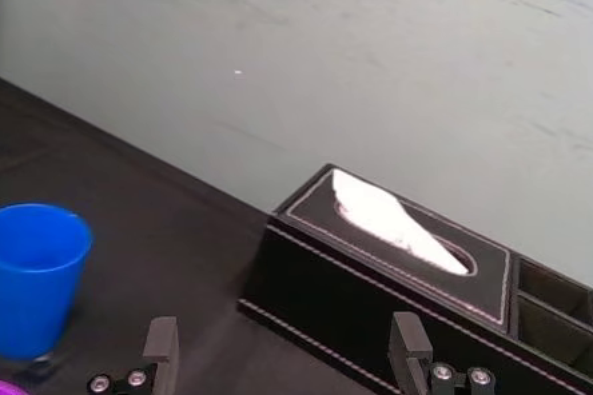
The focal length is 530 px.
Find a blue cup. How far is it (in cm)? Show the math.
Pixel: (30, 247)
Edge pixels: (27, 204), (49, 351)
Size in the image = sqrt((49 - 27)^2 + (351 - 204)^2) = 149 px
True size ≈ 9.4 cm
Depth = focal length * true size / size in the image = 530 * 9.4 / 149 = 33.4 cm
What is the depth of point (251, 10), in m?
0.768
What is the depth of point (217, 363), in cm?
36.8
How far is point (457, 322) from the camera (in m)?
0.336
